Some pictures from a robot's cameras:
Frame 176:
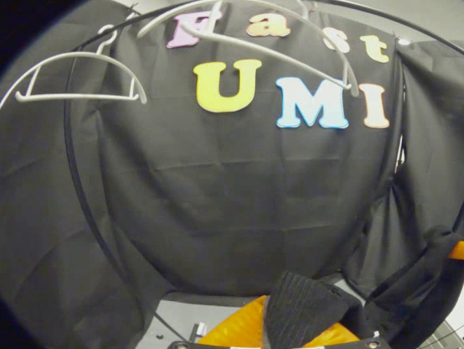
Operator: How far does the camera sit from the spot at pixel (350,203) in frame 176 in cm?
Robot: 97.4 centimetres
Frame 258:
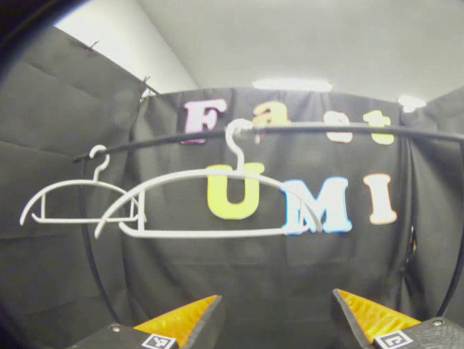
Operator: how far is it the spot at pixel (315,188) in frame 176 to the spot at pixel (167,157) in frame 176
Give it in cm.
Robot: 74.5 centimetres
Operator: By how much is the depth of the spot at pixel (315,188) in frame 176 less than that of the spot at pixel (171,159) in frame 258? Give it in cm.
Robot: 21.6 centimetres
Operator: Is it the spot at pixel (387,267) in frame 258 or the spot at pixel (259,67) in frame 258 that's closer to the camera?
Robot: the spot at pixel (387,267) in frame 258
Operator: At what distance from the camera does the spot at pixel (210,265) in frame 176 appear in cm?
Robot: 99.2 centimetres
